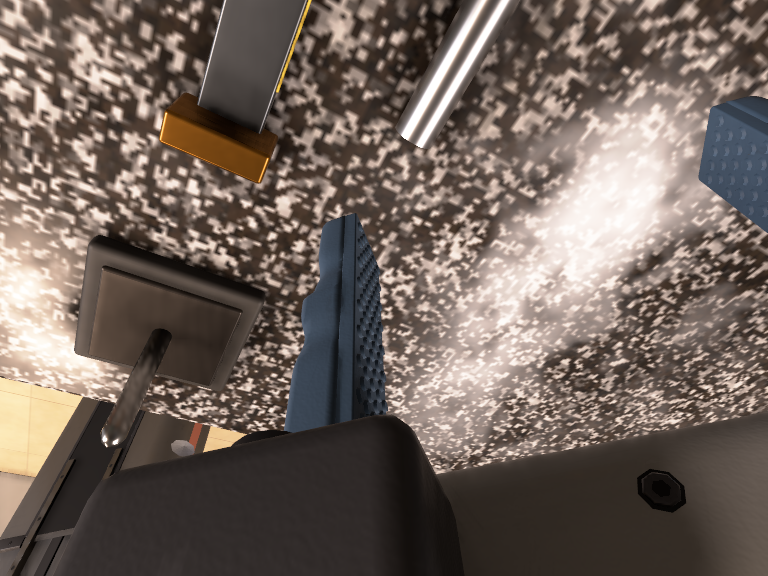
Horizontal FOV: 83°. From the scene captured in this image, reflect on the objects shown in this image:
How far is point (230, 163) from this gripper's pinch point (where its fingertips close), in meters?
0.097

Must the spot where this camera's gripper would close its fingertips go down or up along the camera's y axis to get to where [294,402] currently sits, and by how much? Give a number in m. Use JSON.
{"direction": "down", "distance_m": 0.037}

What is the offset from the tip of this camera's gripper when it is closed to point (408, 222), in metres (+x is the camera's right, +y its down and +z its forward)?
(0.018, -0.023, 0.116)

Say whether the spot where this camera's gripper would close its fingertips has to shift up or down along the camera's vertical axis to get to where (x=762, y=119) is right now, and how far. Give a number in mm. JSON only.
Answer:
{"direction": "up", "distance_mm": 24}

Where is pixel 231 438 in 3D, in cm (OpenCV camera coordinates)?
(-69.3, 68.4, 198.0)

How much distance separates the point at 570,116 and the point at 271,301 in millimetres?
203

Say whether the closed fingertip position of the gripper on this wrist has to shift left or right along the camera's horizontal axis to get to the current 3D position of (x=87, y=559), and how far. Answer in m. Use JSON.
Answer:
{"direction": "left", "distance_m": 0.019}

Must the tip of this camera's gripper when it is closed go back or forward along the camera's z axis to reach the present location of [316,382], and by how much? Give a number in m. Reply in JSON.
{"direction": "back", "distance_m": 0.053}

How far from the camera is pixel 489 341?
0.319 metres

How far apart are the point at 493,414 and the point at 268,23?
0.328m

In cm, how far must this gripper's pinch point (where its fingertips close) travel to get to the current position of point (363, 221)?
11.7

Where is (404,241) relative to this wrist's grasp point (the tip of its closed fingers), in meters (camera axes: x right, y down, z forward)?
(0.017, -0.013, 0.124)

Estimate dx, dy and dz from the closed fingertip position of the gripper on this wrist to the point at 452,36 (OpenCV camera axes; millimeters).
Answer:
(32, -88, 43)

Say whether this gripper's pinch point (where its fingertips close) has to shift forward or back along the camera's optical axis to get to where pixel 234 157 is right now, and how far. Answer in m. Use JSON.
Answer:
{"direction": "forward", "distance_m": 0.058}

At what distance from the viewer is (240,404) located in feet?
1.157

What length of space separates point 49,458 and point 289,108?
0.774m

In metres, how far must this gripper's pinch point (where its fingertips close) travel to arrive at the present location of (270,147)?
0.095

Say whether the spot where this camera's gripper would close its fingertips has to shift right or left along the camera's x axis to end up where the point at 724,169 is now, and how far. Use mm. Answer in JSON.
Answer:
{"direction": "right", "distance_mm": 93}

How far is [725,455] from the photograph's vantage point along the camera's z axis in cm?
4.5

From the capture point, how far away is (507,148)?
226 millimetres
